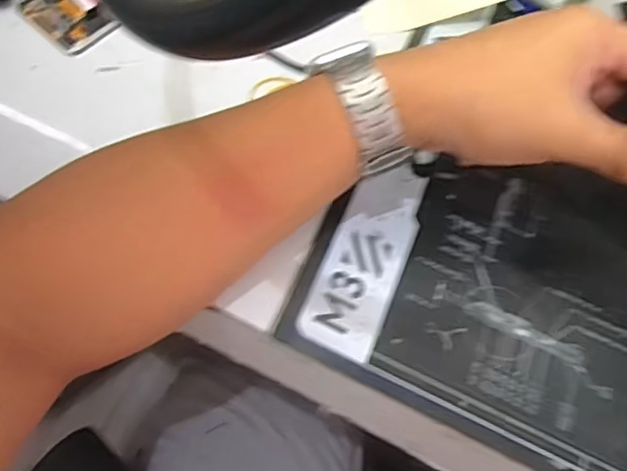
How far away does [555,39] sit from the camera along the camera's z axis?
0.285 m

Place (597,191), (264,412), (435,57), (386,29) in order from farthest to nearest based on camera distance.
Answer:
(264,412) > (386,29) > (597,191) > (435,57)

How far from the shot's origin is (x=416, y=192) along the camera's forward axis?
1.271 feet

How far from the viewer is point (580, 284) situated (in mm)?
374

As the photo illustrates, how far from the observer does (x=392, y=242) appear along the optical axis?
37.3cm

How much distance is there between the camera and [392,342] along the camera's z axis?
0.349m

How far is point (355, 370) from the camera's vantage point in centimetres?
34.4

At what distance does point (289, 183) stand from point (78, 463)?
0.312m

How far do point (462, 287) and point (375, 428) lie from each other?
12.7 centimetres

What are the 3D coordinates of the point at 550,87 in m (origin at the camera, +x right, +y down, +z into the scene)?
(0.112, -0.072, 0.284)

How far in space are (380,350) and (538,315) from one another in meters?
0.097

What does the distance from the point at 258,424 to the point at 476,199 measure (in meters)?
0.295

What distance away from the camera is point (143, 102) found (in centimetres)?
40.7

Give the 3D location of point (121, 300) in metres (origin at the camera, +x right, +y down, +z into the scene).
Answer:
(-0.095, 0.030, 0.291)

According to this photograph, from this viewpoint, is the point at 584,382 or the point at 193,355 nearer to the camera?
the point at 584,382

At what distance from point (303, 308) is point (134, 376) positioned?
0.861 meters

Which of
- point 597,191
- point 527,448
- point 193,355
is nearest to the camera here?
point 527,448

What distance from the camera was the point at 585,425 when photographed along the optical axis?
13.57 inches

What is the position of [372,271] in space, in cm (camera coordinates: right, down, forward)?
(3.4, 1.9, 36.4)

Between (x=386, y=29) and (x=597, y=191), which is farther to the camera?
(x=386, y=29)

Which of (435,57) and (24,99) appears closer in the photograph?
(435,57)

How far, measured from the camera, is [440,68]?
0.940ft

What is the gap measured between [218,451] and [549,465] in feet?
0.953
